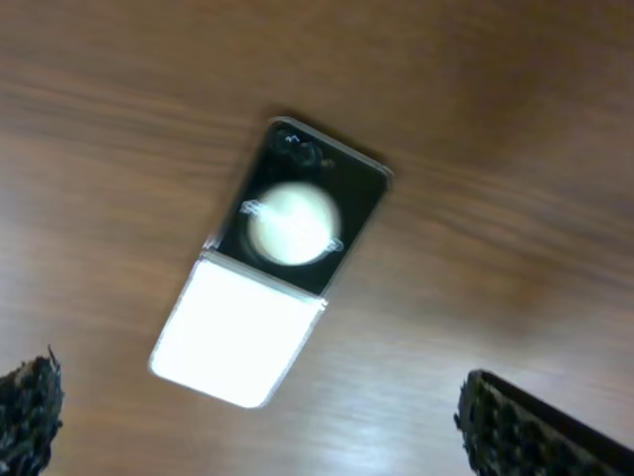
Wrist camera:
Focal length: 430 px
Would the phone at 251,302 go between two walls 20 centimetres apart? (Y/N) Y
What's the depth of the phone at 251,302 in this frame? 0.25 metres
